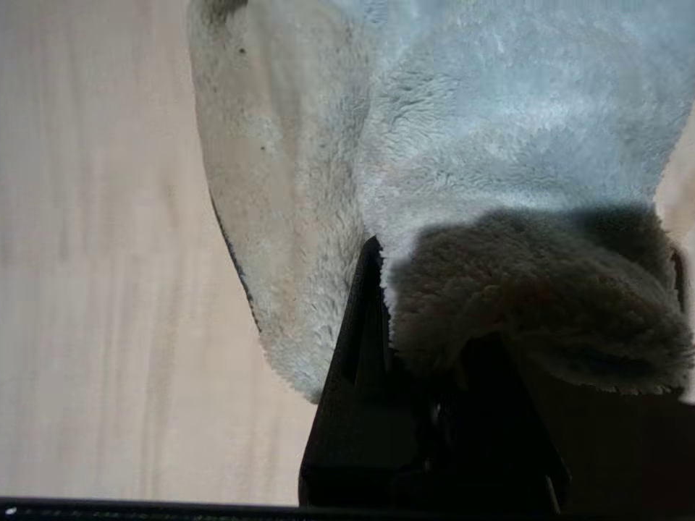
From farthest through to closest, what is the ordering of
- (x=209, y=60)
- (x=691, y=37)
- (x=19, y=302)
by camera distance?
(x=19, y=302), (x=209, y=60), (x=691, y=37)

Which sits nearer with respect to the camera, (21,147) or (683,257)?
(683,257)

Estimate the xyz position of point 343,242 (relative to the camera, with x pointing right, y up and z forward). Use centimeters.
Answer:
(-0.1, 0.5, 13.9)

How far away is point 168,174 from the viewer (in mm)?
185

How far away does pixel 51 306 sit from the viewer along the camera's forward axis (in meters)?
0.198

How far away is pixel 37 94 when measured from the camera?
20.6cm

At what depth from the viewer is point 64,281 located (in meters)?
0.196

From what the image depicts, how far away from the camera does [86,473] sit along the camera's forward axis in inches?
7.40

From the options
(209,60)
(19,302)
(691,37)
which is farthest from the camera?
(19,302)

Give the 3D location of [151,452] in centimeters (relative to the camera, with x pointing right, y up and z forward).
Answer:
(-7.5, -7.3, 18.0)

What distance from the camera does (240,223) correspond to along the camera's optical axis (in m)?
0.159

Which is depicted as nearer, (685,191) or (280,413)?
(685,191)

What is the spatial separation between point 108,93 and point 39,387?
0.407 ft

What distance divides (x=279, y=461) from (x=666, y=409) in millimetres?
125

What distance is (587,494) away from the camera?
0.137 metres

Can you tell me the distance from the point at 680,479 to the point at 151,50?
0.236 metres

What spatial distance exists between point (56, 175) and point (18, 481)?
0.420ft

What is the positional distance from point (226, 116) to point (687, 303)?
6.12 inches

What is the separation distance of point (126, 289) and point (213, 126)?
0.075 meters

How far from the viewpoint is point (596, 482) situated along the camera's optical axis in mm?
137

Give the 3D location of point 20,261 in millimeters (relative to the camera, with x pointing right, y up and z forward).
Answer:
(-139, 0, 204)

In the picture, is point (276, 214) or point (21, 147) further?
point (21, 147)

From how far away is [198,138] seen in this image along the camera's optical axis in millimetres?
181
